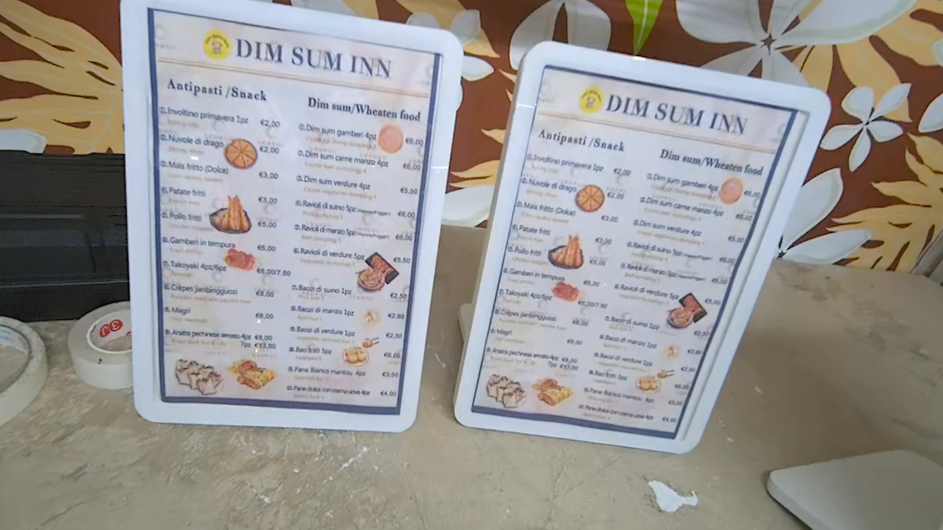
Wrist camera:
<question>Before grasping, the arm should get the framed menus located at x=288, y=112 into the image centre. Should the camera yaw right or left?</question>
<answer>Left</answer>
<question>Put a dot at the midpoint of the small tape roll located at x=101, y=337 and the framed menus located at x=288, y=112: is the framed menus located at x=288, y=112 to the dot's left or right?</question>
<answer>Right</answer>
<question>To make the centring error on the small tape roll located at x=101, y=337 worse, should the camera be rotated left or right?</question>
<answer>Right</answer>
